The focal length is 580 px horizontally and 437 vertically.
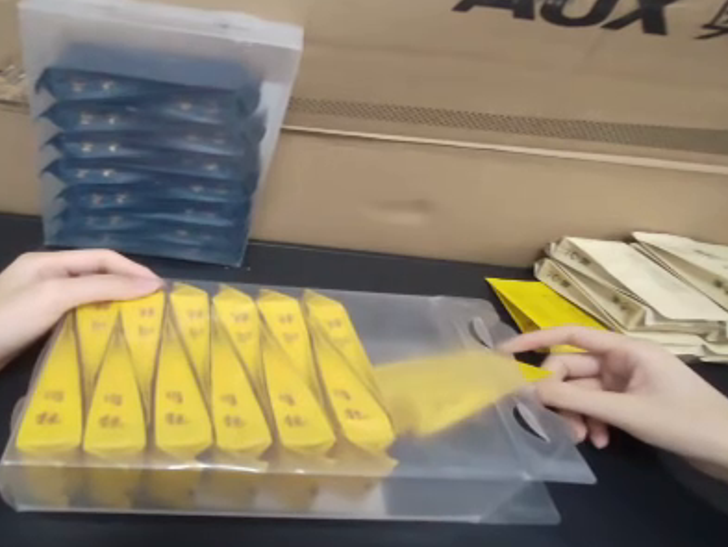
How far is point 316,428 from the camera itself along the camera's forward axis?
25.4cm

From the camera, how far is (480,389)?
328 millimetres

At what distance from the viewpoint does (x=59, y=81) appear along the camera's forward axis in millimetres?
296

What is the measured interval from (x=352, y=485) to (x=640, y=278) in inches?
12.17

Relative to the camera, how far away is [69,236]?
1.280ft

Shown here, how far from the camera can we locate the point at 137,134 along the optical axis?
333 mm

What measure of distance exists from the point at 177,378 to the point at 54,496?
81 millimetres

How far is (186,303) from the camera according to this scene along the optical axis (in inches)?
12.06

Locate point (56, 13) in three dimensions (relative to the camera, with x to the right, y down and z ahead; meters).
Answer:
(-0.155, -0.174, 0.267)

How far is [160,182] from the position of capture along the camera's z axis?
362mm

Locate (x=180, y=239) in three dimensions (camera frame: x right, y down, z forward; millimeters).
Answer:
(-134, -33, 406)

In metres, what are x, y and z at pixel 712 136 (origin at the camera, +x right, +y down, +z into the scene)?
(0.234, -0.126, 0.453)

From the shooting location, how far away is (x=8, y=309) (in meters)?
0.25

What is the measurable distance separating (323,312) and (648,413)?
0.18m

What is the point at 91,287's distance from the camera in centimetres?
27.7
